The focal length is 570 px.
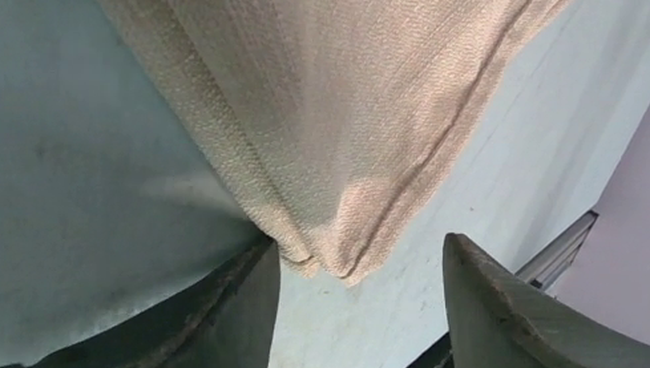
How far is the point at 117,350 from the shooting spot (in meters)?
0.08

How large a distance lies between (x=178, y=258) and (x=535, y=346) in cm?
8.0

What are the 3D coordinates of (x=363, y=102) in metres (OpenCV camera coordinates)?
(0.010, -0.021, 0.149)

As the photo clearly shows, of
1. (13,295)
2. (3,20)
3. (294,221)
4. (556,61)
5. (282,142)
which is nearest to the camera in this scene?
(3,20)

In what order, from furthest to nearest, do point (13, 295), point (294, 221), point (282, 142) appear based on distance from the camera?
point (294, 221) > point (282, 142) > point (13, 295)

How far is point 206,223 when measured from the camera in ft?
0.42

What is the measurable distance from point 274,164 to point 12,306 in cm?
5.7

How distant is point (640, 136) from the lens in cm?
66.4

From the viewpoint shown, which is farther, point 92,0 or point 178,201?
point 178,201

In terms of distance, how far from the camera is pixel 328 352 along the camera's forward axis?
0.23m

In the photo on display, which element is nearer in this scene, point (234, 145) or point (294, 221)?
point (234, 145)

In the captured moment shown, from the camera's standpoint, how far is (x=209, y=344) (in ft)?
0.31

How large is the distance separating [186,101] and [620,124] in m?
0.52

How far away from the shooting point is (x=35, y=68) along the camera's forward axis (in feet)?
0.27

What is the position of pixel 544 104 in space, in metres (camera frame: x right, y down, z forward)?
(0.114, -0.041, 0.289)

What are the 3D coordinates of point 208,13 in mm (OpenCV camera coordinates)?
(-19, -28, 95)

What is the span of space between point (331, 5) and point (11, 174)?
2.74 inches

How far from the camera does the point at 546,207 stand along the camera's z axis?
0.44 metres

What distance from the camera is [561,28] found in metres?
0.25

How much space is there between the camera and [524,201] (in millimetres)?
362

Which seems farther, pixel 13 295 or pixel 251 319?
pixel 251 319

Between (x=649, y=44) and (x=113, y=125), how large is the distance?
0.46 metres

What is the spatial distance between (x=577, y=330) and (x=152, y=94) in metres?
0.08
